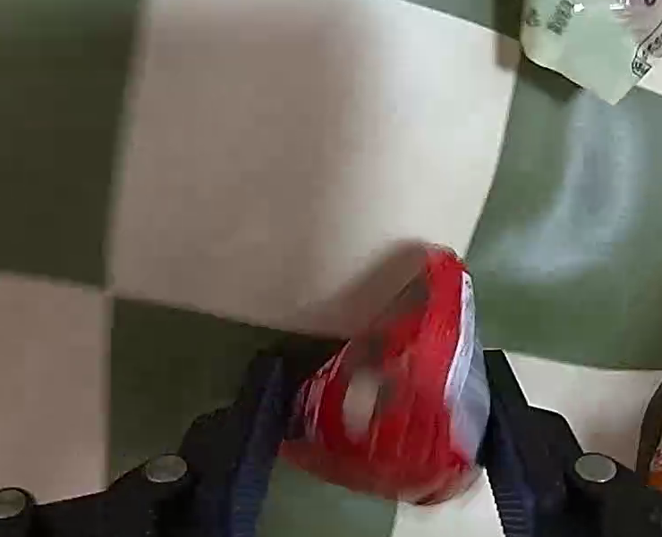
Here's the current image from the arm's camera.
Depth to the spot at pixel <574, 70>, please. Roughly 0.090 meters.
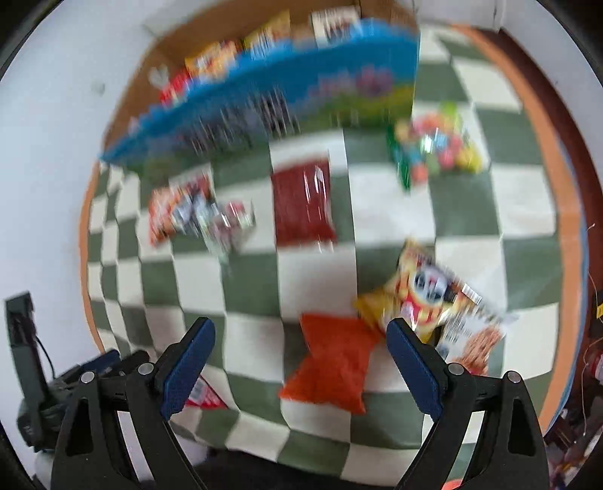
Depth to the spot at pixel <361, 274>, please. Roughly 0.218 meters.
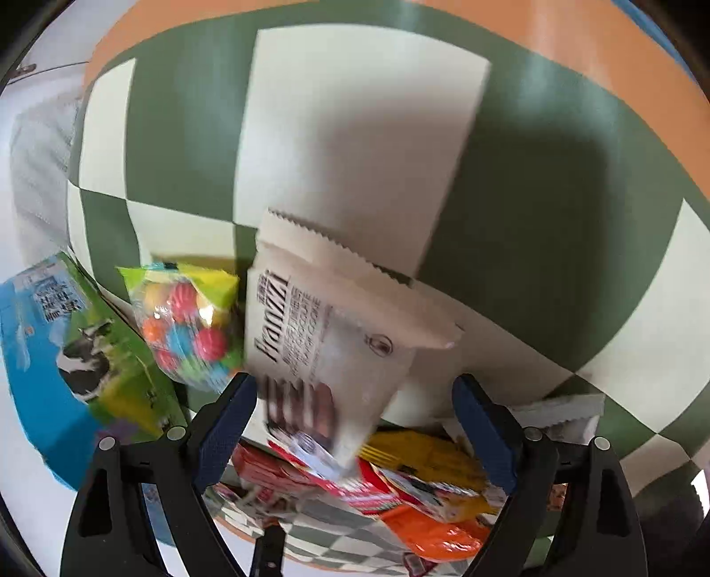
Depth to the spot at pixel <254, 101>, please. Roughly 0.066 meters.
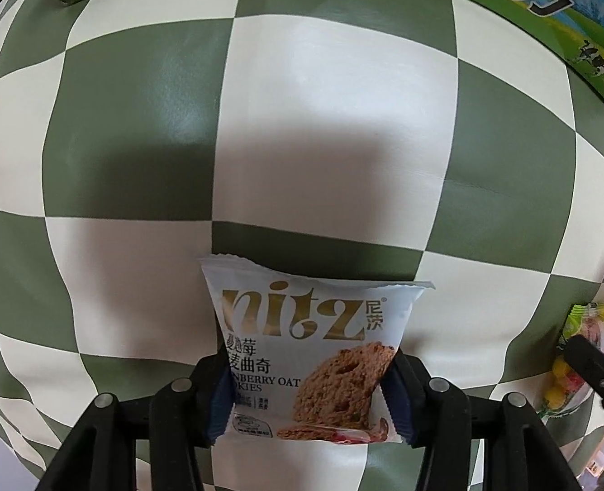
Depth to the spot at pixel <98, 165>, please. Roughly 0.084 meters.
